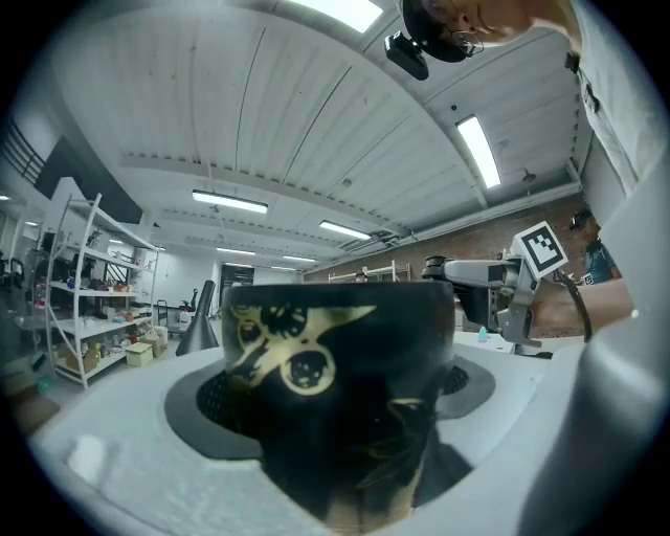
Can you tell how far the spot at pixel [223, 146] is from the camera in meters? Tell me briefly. Estimated at 1.33 m.
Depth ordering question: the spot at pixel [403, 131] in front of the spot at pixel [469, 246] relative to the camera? yep
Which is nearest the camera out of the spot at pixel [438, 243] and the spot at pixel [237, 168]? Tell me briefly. That would be the spot at pixel [237, 168].
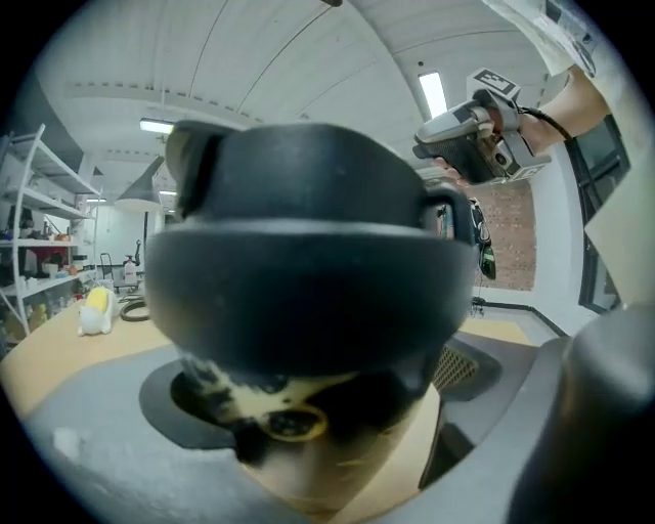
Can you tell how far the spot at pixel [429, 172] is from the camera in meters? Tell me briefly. Estimated at 2.42 m.
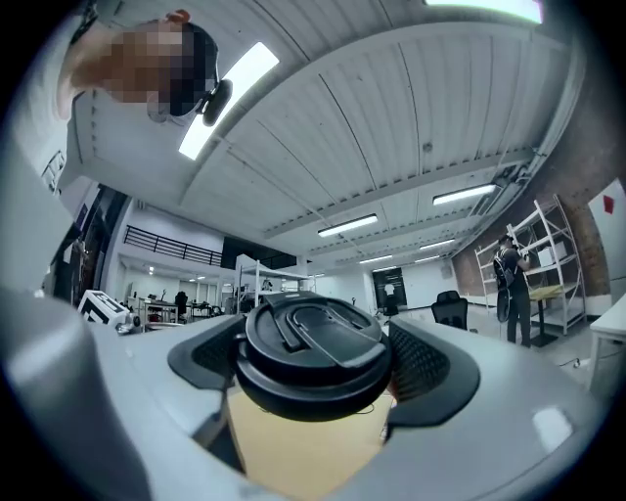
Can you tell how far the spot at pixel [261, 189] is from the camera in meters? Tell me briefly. Estimated at 2.04 m.
